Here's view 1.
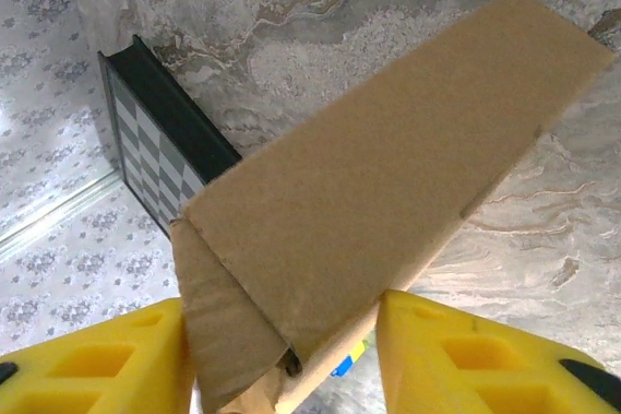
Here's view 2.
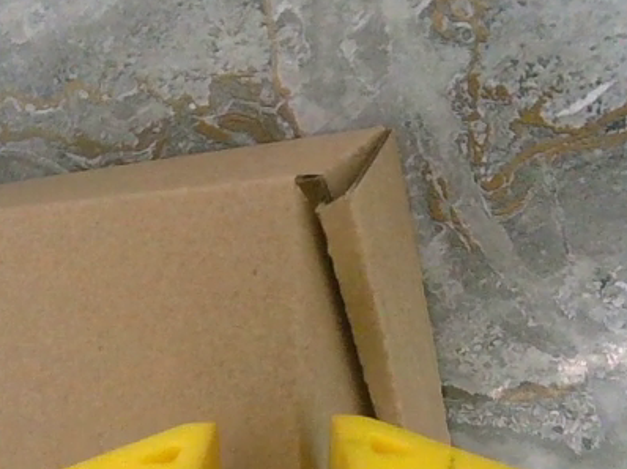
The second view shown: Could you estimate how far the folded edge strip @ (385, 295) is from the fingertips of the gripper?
roughly 3.4cm

